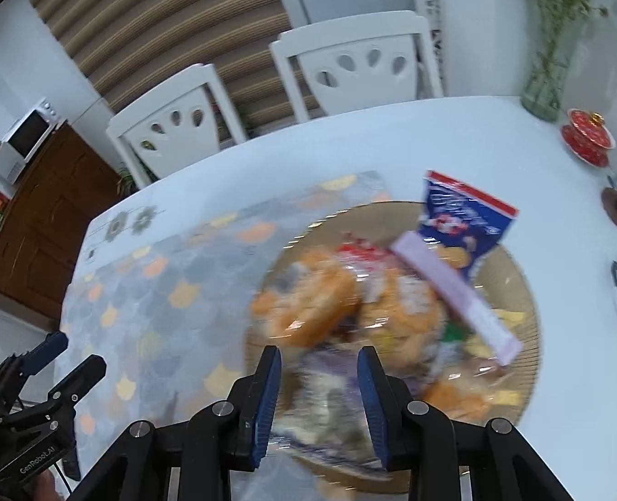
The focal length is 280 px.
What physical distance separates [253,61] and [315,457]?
5.791 ft

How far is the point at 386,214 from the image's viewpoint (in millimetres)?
274

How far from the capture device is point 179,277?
1.296 ft

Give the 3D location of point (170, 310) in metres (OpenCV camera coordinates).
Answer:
(-0.203, 0.083, 0.372)

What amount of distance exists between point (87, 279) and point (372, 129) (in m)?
0.673

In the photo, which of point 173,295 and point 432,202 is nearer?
point 432,202

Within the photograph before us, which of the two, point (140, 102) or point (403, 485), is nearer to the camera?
point (403, 485)

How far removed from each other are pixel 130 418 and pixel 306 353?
336mm

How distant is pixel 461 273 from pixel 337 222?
13.0 cm

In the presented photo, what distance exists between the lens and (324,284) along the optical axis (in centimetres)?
19.0

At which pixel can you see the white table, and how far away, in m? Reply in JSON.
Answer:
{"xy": [404, 142], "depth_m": 0.427}

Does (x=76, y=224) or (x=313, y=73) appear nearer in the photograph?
(x=313, y=73)

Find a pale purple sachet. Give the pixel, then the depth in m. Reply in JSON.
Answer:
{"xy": [454, 297], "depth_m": 0.196}

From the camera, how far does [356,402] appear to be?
16.3cm

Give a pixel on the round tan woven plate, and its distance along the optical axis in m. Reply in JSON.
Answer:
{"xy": [523, 289], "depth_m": 0.193}

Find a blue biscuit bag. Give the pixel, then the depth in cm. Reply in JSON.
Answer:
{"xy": [458, 220], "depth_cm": 21.3}

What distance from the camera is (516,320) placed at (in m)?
0.191

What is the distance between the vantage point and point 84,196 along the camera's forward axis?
1277 millimetres

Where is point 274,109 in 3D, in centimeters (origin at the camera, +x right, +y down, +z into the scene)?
(-21.6, -88.8, 160.2)

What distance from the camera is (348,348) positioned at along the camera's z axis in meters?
0.190

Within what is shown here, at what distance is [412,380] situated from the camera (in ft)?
0.563
